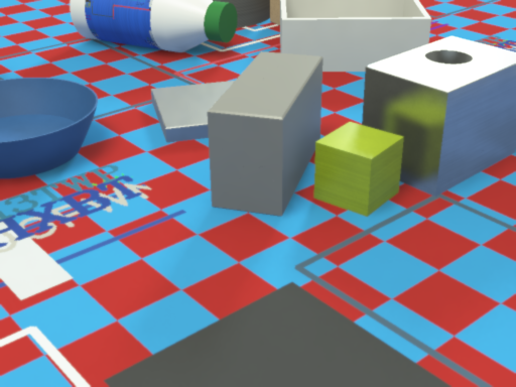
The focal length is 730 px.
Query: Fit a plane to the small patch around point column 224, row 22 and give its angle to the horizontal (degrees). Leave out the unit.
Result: 89
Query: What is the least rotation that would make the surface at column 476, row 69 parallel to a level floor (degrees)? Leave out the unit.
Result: 0
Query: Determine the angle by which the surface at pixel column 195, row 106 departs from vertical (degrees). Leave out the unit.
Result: 90
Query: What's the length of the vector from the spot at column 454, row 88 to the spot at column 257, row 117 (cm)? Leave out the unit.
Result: 10
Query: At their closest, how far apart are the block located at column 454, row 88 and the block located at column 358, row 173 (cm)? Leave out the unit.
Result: 1
